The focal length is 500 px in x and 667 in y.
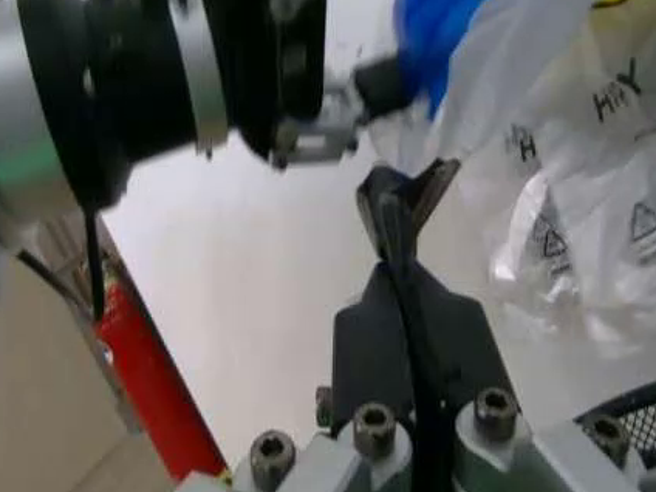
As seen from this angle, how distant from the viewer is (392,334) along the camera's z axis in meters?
0.11

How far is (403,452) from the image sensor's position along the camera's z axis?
0.09m

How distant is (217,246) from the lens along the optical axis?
2.326ft

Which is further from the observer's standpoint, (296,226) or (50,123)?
(296,226)

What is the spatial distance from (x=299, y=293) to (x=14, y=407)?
5.087 ft

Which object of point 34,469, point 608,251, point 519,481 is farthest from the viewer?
point 34,469

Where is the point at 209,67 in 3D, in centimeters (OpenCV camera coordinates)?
(-4.5, -5.1, 19.6)

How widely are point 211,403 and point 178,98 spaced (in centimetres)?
70.6

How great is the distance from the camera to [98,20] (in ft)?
0.61

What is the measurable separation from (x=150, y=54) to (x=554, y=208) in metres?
0.31

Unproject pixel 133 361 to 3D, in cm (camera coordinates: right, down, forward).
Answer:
(-34.1, 15.3, 88.9)

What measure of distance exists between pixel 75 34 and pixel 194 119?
1.79 inches

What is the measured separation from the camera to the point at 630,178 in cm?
34.6

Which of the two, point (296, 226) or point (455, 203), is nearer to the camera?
point (455, 203)

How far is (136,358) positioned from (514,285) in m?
0.69

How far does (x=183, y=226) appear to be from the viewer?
2.413 feet

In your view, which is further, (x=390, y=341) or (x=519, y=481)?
(x=390, y=341)

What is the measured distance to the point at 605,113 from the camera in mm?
345

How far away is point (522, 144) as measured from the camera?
1.277 feet

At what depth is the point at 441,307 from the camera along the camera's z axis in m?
0.12

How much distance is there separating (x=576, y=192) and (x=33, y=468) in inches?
75.75

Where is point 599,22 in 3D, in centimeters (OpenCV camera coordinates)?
(18.2, -11.2, 33.2)

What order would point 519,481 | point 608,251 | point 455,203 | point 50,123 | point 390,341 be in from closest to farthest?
point 519,481, point 390,341, point 50,123, point 608,251, point 455,203
